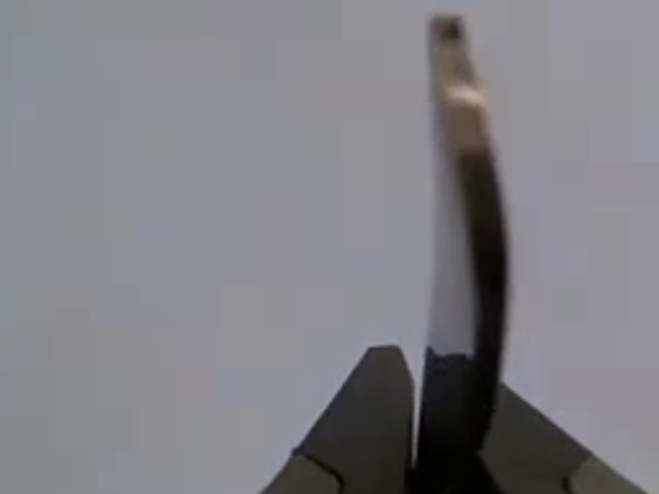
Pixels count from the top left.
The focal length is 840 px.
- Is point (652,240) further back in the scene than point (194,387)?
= Yes
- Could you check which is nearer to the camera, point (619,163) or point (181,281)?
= point (181,281)
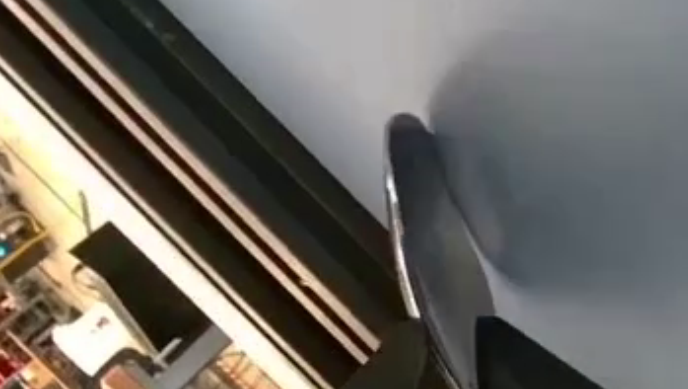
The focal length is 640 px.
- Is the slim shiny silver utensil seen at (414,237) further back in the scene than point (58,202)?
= No
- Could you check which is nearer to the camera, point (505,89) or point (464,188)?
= point (505,89)
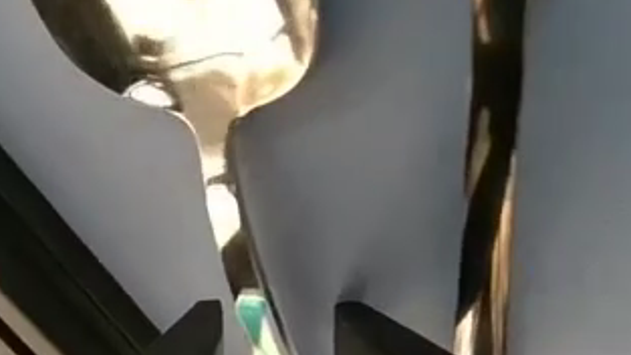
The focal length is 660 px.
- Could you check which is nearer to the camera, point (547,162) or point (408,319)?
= point (547,162)
